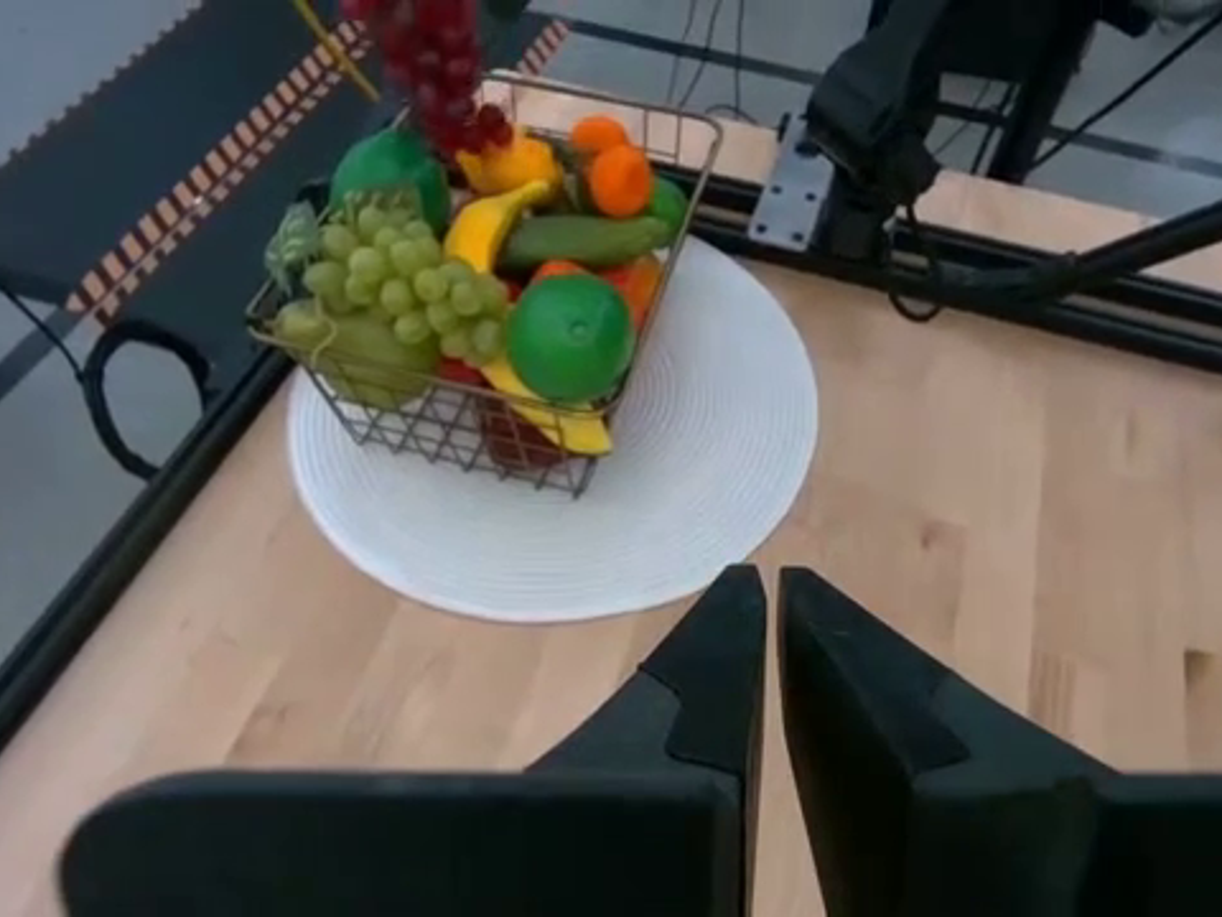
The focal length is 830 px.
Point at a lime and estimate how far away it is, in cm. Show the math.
Pixel: (568, 334)
Edge pixels: (507, 338), (632, 338)
Apparent size = 632 − 507 = 125 px
Real size ≈ 6.3 cm
Depth = focal length × real size ÷ apparent size = 830 × 6.3 ÷ 125 = 41.8 cm
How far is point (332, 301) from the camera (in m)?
0.45
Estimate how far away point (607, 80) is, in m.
2.32
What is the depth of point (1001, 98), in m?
1.86
